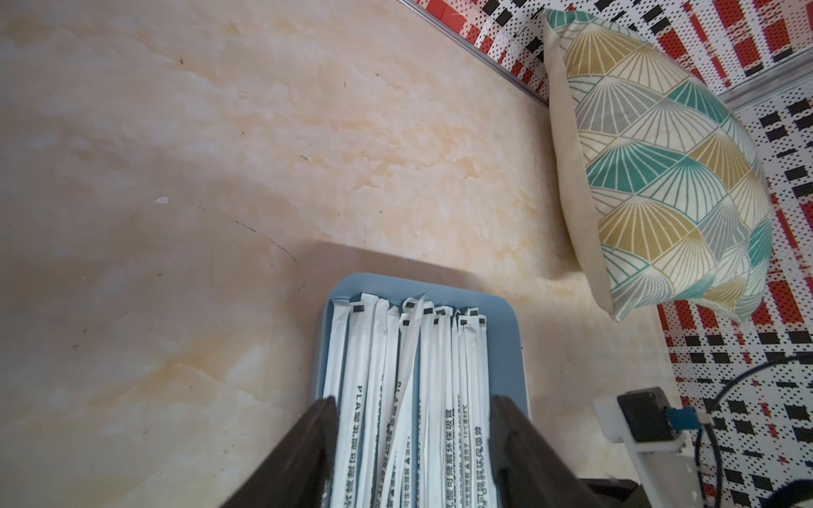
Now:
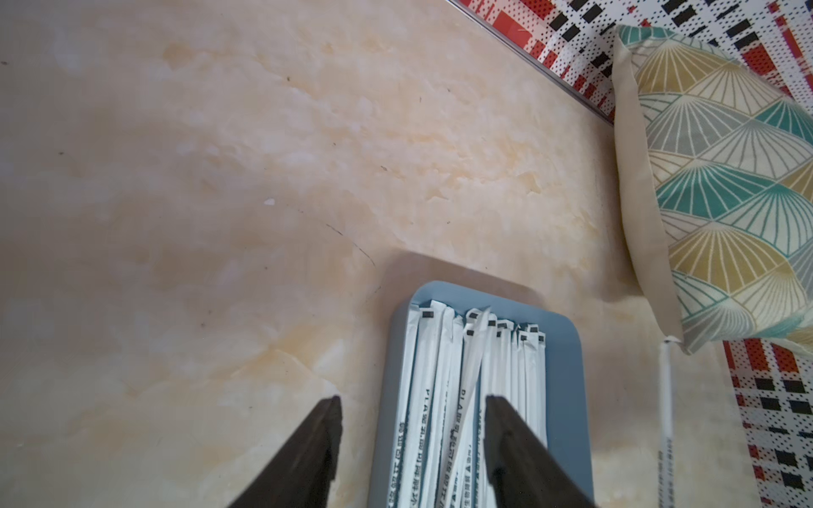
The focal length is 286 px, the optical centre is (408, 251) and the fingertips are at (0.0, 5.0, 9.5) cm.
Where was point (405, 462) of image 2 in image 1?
[337, 464]
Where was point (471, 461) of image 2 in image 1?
[410, 452]
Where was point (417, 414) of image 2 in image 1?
[349, 413]
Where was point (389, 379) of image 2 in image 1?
[315, 381]
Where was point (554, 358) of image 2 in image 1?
[493, 339]
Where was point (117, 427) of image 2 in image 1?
out of view
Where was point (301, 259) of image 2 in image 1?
[205, 261]
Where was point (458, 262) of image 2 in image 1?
[393, 252]
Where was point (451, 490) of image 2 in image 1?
[388, 485]
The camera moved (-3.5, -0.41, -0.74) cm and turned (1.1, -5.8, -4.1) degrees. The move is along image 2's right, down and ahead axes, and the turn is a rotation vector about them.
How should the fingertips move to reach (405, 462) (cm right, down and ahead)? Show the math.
Match in image 1: (337, 464)
Lens distortion: small
With the camera's turn undone = (337, 464) rotated by (-1.1, 5.8, 4.1) degrees = (351, 463)
Parallax in x = 351 - 405 = -54 px
Pixels from centre = 351 - 408 = -57 px
Depth = (focal length · move right - pixels from centre · move ahead) / parallax = (286 · (-3.5) - (-57) · (-0.74)) / (-54) = (-1001 - 42.18) / (-54) = -1043.18 / (-54) = 19.3 cm
Right of the camera ≈ -0.2 cm
Down from the camera ≈ 13.4 cm
Offset = (right, down, depth) - fingertips = (-0.2, 13.4, 19.3) - (0.0, 5.0, 9.5) = (-0.2, 8.4, 9.8) cm
Between the fingers? no
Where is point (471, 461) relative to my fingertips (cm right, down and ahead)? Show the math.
Match in image 1: (410, 452)
Lens distortion: small
With the camera's turn undone = (410, 452) rotated by (-1.1, 5.8, 4.1) degrees = (424, 462)
Parallax in x = 424 - 471 = -47 px
Pixels from centre = 424 - 408 = 16 px
Depth = (focal length · move right - pixels from centre · move ahead) / parallax = (286 · (-3.5) - 16 · (-0.74)) / (-47) = (-1001 - (-11.84)) / (-47) = -989.16 / (-47) = 21.0 cm
Right of the camera ≈ 4.6 cm
Down from the camera ≈ 14.5 cm
Offset = (right, down, depth) - fingertips = (4.6, 14.5, 21.0) - (0.0, 5.0, 9.5) = (4.6, 9.5, 11.5) cm
Between the fingers? no
